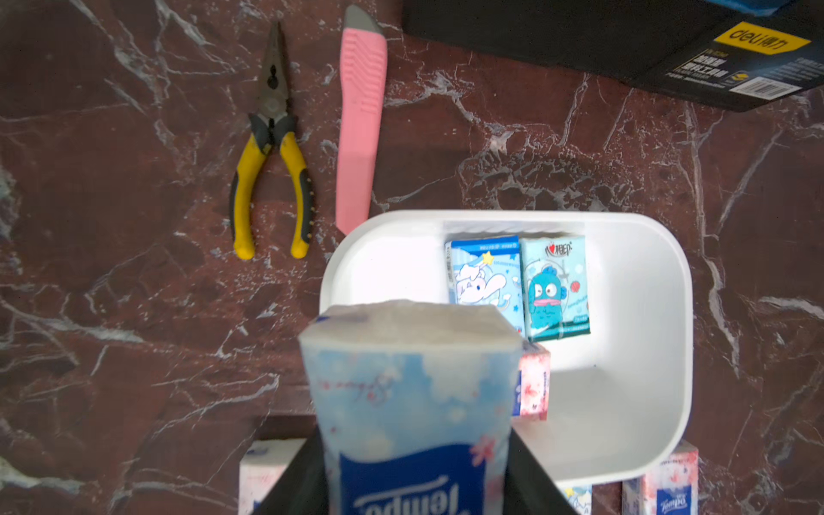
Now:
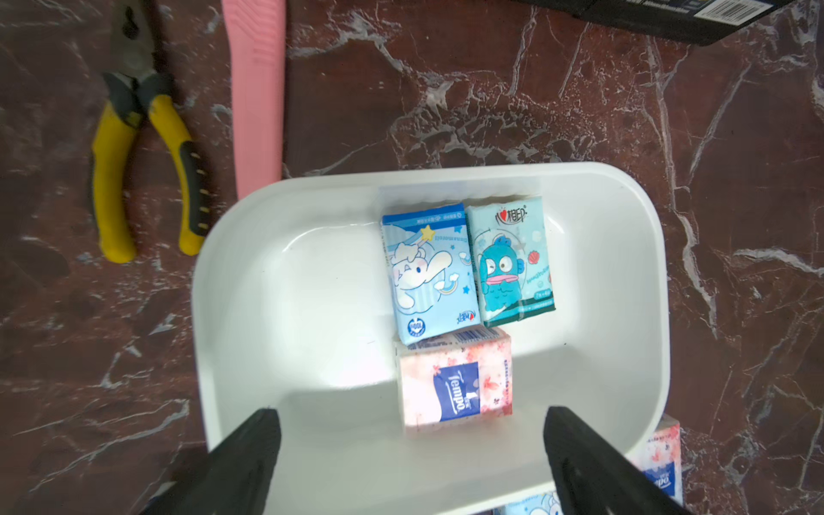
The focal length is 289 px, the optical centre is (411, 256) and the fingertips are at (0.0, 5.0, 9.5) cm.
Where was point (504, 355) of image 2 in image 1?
[544, 368]
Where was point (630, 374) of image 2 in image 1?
[653, 398]
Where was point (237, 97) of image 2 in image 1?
[344, 137]
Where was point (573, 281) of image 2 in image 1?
[606, 310]
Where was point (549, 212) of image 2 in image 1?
[591, 249]
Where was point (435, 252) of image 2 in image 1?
[493, 274]
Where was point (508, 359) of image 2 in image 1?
[547, 371]
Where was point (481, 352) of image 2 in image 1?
[525, 362]
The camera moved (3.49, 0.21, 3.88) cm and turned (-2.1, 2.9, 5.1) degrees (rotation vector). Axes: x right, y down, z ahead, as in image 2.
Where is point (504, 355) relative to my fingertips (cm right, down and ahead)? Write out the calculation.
In image 1: (544, 368)
Lens distortion: small
Without the rotation = (544, 368) rotated by (2.1, -2.9, -5.1) degrees = (534, 343)
Disparity in x = 534 - 504 = 30 px
Pixels from centre = 534 - 411 = 123 px
Depth = (focal length × move right - pixels from centre × move ahead) / disparity = (289 × 3.49 - 123 × 3.88) / 30 = (1008.61 - 477.24) / 30 = 531.37 / 30 = 17.7 cm
Right of the camera ≈ 5.7 cm
Down from the camera ≈ 5.7 cm
From the fingertips = (right, down, depth) - fingertips = (5.7, 5.7, 17.7) - (0.0, 5.0, 9.5) = (5.7, 0.7, 8.2) cm
Between the fingers? no
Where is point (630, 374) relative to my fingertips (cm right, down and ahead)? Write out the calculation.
In image 1: (653, 398)
Lens distortion: small, but non-square pixels can throw off triangulation
Depth ≈ 18.7 cm
Right of the camera ≈ 14.2 cm
Down from the camera ≈ 7.2 cm
From the fingertips = (right, down, depth) - fingertips = (14.2, 7.2, 18.7) - (0.0, 5.0, 9.5) = (14.2, 2.2, 9.2) cm
Between the fingers? no
